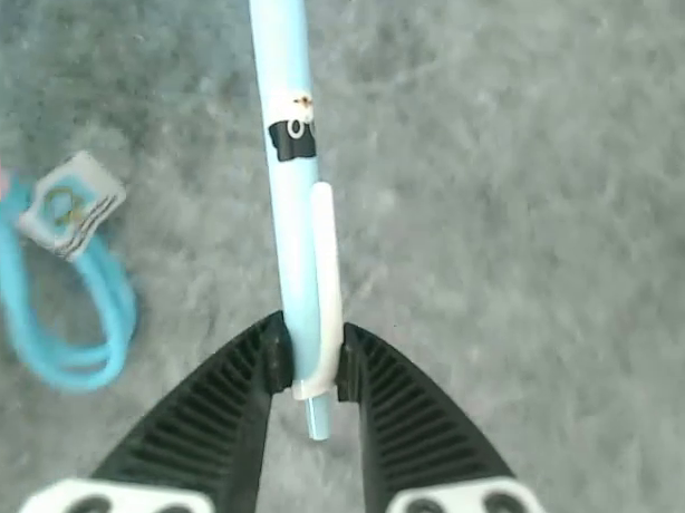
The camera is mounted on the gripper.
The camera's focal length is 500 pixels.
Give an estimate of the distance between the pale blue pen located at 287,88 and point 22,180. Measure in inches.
Best guess: 4.2 in.
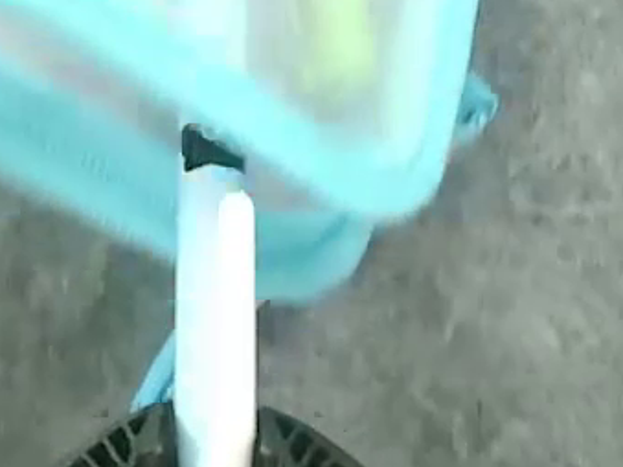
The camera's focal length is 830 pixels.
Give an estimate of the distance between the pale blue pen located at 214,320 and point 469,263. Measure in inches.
Best guess: 4.7 in.
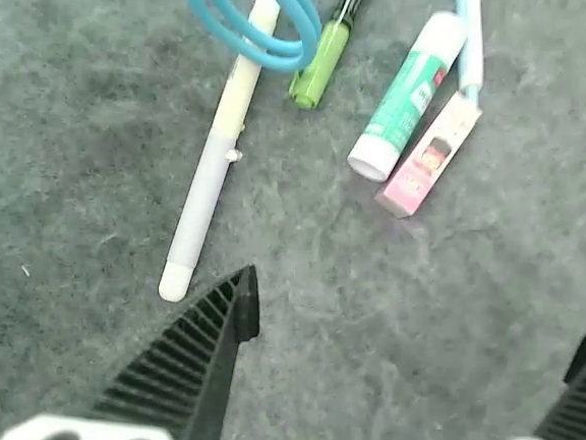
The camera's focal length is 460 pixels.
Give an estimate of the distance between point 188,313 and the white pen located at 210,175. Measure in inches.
Best guess: 3.6 in.
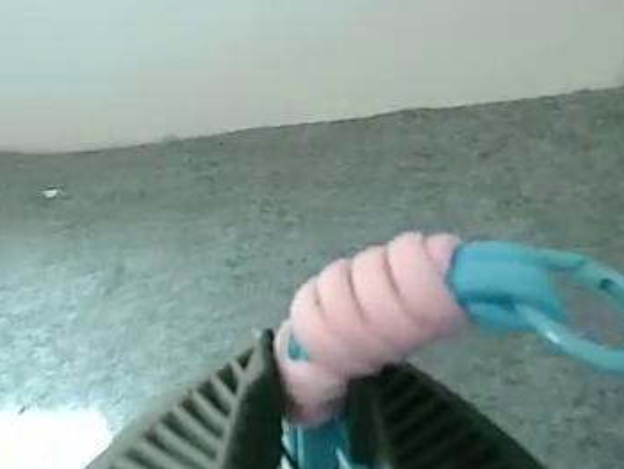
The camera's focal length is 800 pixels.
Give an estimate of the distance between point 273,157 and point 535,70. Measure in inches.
Best guess: 6.9 in.
